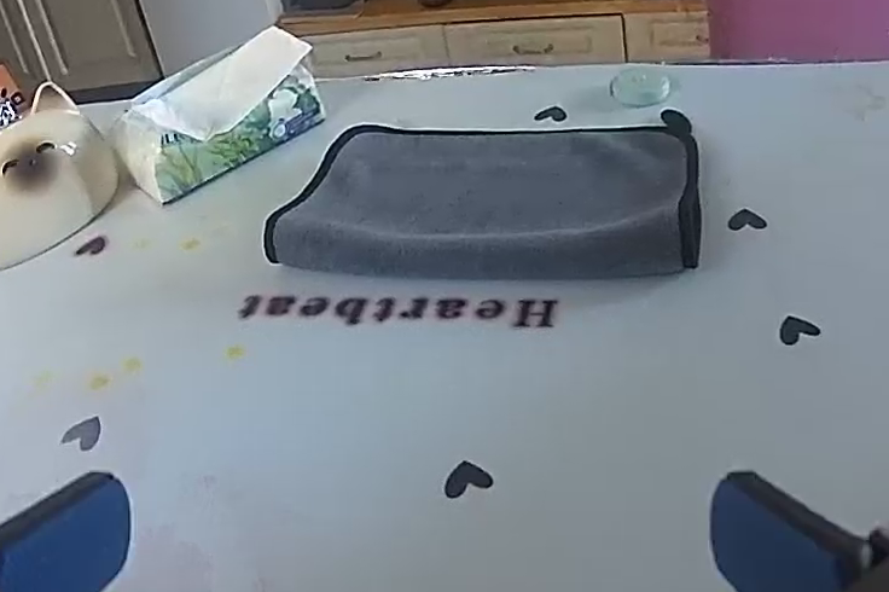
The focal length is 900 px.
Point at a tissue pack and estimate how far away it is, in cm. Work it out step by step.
Pixel: (250, 97)
Endpoints: (125, 163), (307, 66)
Size in pixels = √((307 − 125)² + (163 − 66)²) = 206 px
Actual size ≈ 18.5 cm
Distance = focal length × actual size / size in pixels = 900 × 18.5 / 206 = 80.8 cm
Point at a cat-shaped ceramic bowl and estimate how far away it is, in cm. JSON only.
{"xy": [16, 190], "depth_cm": 70.8}
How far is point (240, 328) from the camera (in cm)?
61.0
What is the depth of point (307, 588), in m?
0.43
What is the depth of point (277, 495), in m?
0.48
